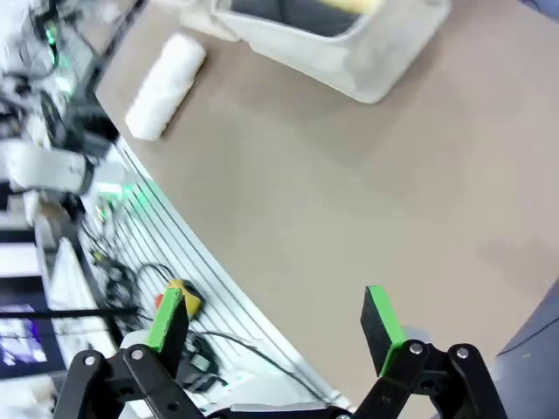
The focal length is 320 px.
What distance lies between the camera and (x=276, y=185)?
45.3cm

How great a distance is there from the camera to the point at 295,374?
1.796ft

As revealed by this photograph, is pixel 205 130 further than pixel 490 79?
Yes

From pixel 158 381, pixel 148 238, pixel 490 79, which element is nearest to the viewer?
pixel 158 381

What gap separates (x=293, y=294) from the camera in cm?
41.7

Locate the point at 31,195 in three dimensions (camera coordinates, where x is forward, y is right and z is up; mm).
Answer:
(1631, -1643, 132)

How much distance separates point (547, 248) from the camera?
10.19 inches

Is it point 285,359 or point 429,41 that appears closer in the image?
point 429,41

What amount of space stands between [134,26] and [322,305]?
976 millimetres

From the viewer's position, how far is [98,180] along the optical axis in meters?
0.850

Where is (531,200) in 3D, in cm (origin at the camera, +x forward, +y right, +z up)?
(27.5, 28.0, 1.7)

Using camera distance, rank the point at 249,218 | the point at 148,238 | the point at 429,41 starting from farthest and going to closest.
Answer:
the point at 148,238, the point at 249,218, the point at 429,41

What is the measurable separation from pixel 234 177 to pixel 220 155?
0.053 m

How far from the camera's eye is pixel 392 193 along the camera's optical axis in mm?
365

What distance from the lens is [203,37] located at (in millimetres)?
595

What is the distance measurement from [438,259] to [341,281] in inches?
4.88

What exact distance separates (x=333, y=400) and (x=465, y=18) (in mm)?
663

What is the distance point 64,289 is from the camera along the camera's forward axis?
0.923 m

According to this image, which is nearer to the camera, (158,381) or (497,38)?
(158,381)

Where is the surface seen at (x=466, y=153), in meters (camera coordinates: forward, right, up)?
(0.321, 0.217, 0.073)

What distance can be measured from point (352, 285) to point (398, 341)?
0.289 m

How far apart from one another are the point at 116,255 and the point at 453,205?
37.45 inches

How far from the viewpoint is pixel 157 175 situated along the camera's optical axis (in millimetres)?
605
